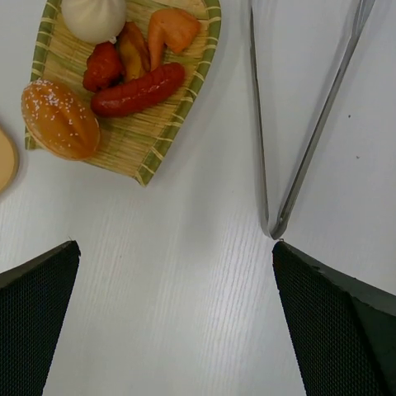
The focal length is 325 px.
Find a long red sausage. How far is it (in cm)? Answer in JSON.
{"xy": [138, 90], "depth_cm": 29.8}
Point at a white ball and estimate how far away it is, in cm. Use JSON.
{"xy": [92, 16], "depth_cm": 28.4}
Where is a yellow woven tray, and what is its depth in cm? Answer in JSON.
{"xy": [166, 148], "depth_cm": 30.2}
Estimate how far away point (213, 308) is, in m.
0.330
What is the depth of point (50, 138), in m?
0.275
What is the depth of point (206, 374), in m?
0.329
